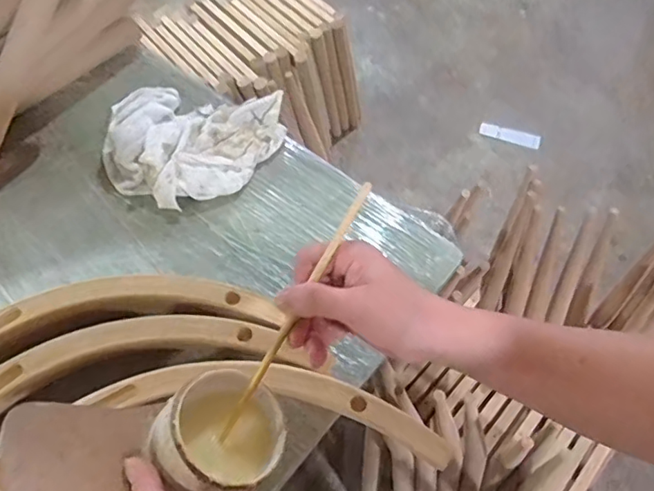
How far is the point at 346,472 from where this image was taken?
4.288 feet

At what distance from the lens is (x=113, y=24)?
83.7 cm

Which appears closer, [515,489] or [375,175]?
[515,489]

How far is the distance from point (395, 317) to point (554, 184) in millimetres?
1841

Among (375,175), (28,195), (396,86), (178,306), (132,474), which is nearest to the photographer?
(132,474)

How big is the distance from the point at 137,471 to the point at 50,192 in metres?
0.491

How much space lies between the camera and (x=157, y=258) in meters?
0.669

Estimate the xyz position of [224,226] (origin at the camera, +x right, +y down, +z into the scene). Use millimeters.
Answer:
(-130, -24, 694)

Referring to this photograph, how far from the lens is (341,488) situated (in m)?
1.294

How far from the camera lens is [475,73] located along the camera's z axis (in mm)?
2004

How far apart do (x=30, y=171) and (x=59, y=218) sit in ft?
0.316

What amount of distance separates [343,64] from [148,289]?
1311mm

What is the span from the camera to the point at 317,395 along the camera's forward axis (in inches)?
20.14

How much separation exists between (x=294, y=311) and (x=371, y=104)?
1.806 metres

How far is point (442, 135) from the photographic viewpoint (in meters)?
2.039

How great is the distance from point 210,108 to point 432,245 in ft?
1.238

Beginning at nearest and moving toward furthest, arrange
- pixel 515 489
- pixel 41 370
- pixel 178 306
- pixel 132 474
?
pixel 132 474 < pixel 41 370 < pixel 178 306 < pixel 515 489

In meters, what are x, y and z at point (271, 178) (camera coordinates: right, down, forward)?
(-0.075, -0.090, 0.738)

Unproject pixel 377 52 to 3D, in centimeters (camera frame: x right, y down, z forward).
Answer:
(20.0, -76.7, 218.5)

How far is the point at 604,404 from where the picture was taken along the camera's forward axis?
1.150 feet

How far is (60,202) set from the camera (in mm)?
708

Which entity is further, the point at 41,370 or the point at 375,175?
the point at 375,175

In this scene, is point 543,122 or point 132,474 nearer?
point 132,474
